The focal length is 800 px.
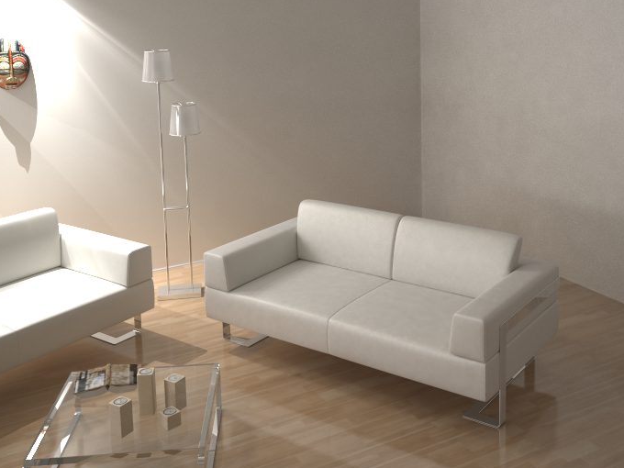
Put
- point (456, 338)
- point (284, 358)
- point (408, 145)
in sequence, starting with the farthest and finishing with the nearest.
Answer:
point (408, 145) > point (284, 358) > point (456, 338)

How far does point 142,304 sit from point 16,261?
2.53ft

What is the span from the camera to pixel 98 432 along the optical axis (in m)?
3.58

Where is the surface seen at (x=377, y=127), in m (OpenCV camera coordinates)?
(0.55, -0.89, 6.72)

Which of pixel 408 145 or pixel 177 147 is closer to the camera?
pixel 177 147

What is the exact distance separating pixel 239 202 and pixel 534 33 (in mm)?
2568

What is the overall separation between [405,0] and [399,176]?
1.52 m

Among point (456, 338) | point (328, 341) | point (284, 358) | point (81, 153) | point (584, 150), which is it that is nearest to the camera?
point (456, 338)

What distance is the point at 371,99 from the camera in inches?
261

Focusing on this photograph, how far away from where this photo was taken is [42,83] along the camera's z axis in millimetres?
5429

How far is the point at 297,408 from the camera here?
4.19 meters

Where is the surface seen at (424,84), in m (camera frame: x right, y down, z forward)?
(0.96, -1.27, 6.77)

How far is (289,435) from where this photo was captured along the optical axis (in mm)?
3961

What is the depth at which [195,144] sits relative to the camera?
6.03 meters

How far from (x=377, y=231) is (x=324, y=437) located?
4.11ft

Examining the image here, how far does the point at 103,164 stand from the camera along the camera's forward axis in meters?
5.77

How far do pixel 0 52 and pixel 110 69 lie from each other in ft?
2.37

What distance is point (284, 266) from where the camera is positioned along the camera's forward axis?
16.4 feet

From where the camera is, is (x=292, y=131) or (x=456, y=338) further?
(x=292, y=131)

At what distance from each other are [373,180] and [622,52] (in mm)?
2568

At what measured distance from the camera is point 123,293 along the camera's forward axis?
15.6 feet

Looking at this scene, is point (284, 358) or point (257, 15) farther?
point (257, 15)

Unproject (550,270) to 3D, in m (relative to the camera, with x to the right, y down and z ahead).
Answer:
(1.24, 0.19, 4.23)
